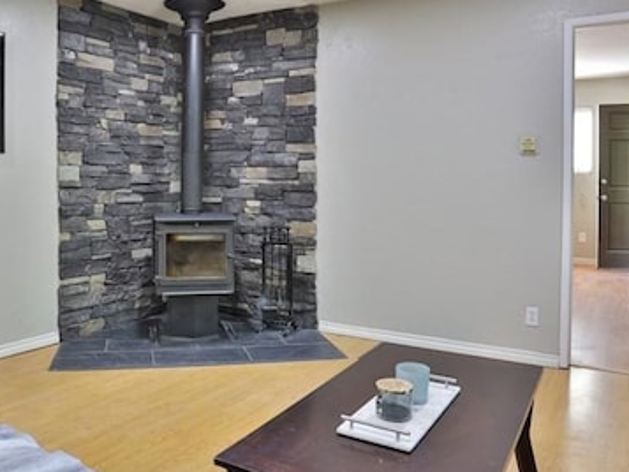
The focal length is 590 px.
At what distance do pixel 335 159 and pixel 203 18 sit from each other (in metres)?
1.40

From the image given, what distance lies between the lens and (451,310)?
158 inches

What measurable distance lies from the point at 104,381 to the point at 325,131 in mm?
2260

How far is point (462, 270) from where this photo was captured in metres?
3.96

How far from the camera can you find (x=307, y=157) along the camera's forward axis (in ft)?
14.3

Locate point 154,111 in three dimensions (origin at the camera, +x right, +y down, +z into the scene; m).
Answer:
(-1.25, -0.97, 4.42)

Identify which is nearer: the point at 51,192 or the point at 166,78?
the point at 51,192

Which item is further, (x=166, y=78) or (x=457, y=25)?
(x=166, y=78)

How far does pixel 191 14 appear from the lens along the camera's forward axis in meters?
4.02

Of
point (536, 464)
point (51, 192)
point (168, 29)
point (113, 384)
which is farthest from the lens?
point (168, 29)

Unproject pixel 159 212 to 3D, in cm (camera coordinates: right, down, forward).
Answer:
(-124, -19, 458)

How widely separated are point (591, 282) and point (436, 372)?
5.21 m

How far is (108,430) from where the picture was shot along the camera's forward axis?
259cm

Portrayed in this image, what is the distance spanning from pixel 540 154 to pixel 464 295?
98 centimetres

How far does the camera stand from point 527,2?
3638mm

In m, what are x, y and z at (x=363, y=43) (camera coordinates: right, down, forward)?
(0.33, -1.35, 4.10)

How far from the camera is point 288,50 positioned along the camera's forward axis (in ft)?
14.1

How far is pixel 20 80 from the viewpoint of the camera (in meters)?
3.43

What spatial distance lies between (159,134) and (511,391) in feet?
10.9

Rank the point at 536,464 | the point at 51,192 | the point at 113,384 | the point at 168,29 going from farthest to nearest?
the point at 168,29
the point at 51,192
the point at 113,384
the point at 536,464

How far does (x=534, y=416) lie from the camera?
303 cm

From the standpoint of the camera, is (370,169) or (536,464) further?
(370,169)

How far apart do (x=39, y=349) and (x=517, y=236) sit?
3081 mm
